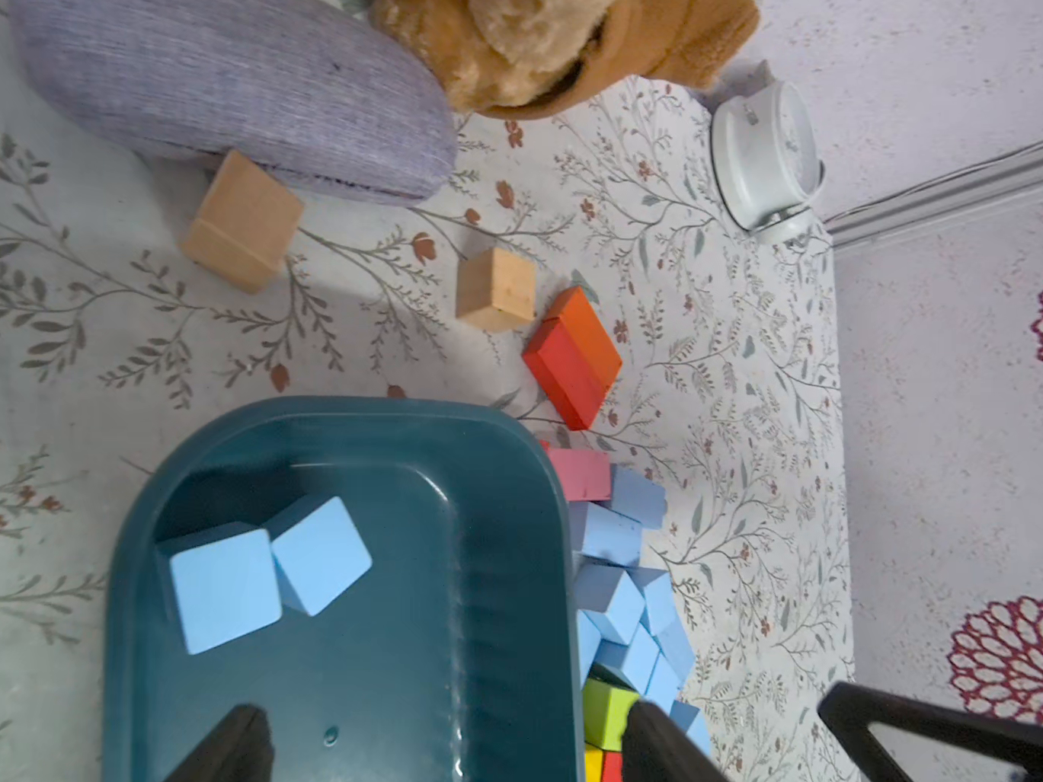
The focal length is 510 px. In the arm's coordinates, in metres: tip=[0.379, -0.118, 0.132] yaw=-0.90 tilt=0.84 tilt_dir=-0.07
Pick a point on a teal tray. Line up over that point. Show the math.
Teal tray: pixel (419, 690)
Where the gripper would land: (256, 613)
Offset right in the image ≈ 0.071 m
Offset up in the image ≈ -0.040 m
Image right, in the arm's axes = (cos(yaw), sin(yaw)) = (cos(-0.90), sin(-0.90)) = (0.622, -0.783)
Image up, in the arm's axes = (-sin(yaw), cos(yaw)) = (0.783, 0.622)
Move = offset right × image right + offset up × image up = 0.071 × (0.622, -0.783) + (-0.040) × (0.783, 0.622) = (0.013, -0.080) m
New position = tip + move = (0.379, -0.118) + (0.013, -0.080) = (0.392, -0.198) m
Distance to move = √(0.013² + (-0.080)²) = 0.081 m
Already lined up (within 0.02 m)? 0.081 ≥ 0.02, so no
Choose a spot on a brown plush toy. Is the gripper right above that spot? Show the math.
Brown plush toy: pixel (520, 49)
Where the gripper would land: (256, 613)
Offset right in the image ≈ 0.070 m
Offset up in the image ≈ 0.204 m
Image right, in the arm's axes = (cos(yaw), sin(yaw)) = (cos(-0.90), sin(-0.90)) = (0.622, -0.783)
Image up, in the arm's axes = (-sin(yaw), cos(yaw)) = (0.783, 0.622)
Move = offset right × image right + offset up × image up = 0.070 × (0.622, -0.783) + 0.204 × (0.783, 0.622) = (0.203, 0.072) m
New position = tip + move = (0.379, -0.118) + (0.203, 0.072) = (0.582, -0.046) m
Distance to move = √(0.203² + 0.072²) = 0.215 m
Lined up (within 0.02 m)? 0.215 ≥ 0.02, so no
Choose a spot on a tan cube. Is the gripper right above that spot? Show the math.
Tan cube: pixel (246, 221)
Where the gripper would land: (256, 613)
Offset right in the image ≈ -0.018 m
Offset up in the image ≈ 0.129 m
Image right, in the arm's axes = (cos(yaw), sin(yaw)) = (cos(-0.90), sin(-0.90)) = (0.622, -0.783)
Image up, in the arm's axes = (-sin(yaw), cos(yaw)) = (0.783, 0.622)
Move = offset right × image right + offset up × image up = -0.018 × (0.622, -0.783) + 0.129 × (0.783, 0.622) = (0.090, 0.094) m
New position = tip + move = (0.379, -0.118) + (0.090, 0.094) = (0.469, -0.024) m
Distance to move = √(0.090² + 0.094²) = 0.130 m
Lined up (within 0.02 m)? 0.130 ≥ 0.02, so no
